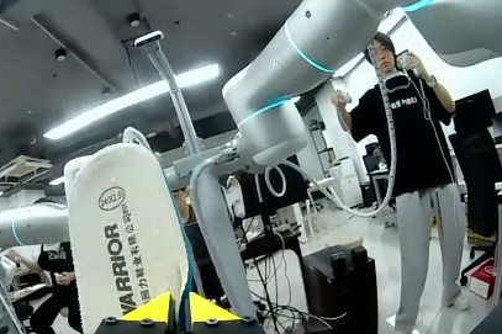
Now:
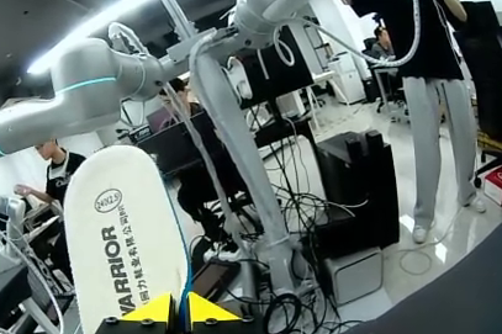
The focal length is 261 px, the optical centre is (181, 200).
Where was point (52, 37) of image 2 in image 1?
[74, 107]
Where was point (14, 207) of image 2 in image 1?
[5, 267]
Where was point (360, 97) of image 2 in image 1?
[357, 202]
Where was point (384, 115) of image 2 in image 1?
[378, 219]
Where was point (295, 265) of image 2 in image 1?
out of view
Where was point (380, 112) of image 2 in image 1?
[375, 217]
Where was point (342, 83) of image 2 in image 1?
[340, 188]
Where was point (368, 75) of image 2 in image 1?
[366, 180]
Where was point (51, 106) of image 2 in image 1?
[61, 210]
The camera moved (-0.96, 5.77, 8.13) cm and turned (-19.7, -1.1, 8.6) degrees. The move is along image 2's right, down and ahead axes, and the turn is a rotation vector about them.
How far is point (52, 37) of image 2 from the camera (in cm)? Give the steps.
Match in image 1: (74, 107)
Lens distortion: too large to triangulate
Depth by eye: about 326.7 cm
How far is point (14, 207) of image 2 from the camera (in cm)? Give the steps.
Match in image 1: (5, 267)
Lens distortion: too large to triangulate
Depth by eye: about 138.4 cm
